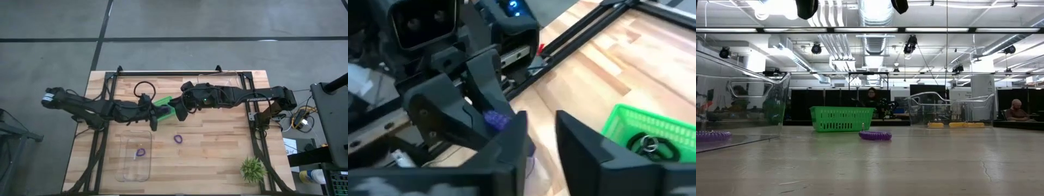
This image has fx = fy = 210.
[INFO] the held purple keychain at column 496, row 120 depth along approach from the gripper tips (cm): 2.4
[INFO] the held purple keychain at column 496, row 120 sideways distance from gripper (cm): 2.8 left
